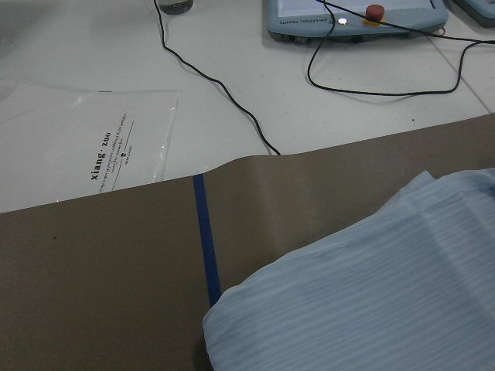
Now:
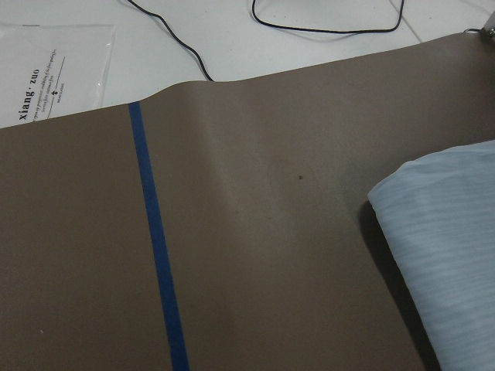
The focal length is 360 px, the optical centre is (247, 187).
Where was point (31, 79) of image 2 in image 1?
[103, 142]
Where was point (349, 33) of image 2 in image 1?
[406, 95]
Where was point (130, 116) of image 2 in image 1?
[194, 188]
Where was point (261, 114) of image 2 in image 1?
[319, 188]
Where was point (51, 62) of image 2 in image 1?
[121, 125]
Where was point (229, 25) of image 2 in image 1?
[285, 89]
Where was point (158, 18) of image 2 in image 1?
[219, 84]
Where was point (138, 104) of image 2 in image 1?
[201, 177]
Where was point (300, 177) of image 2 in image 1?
hidden
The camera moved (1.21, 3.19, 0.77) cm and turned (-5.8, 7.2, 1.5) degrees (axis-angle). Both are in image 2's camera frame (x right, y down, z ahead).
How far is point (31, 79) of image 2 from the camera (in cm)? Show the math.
In image 1: (103, 142)
Lens distortion: small
Corrected for the turn = (103, 142) rotated by (5.8, -7.2, -1.5) degrees = (42, 105)
Disparity in y = 105 − 79 = 26 px
Pixels from centre = 105 − 187 = -82 px
Depth = (focal length × move down − pixels from centre × move ahead) ÷ disparity = (360 × 3.19 − (-82) × 0.77) ÷ 26 = (1148.4 − (-63.14)) ÷ 26 = 1211.54 ÷ 26 = 46.6 cm
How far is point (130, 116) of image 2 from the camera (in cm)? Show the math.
In image 1: (194, 188)
Lens distortion: small
Corrected for the turn = (194, 188) rotated by (5.8, -7.2, -1.5) degrees = (146, 153)
Disparity in y = 153 − 116 = 37 px
Pixels from centre = 153 − 187 = -34 px
Depth = (focal length × move down − pixels from centre × move ahead) ÷ disparity = (360 × 3.19 − (-34) × 0.77) ÷ 37 = (1148.4 − (-26.18)) ÷ 37 = 1174.58 ÷ 37 = 31.7 cm
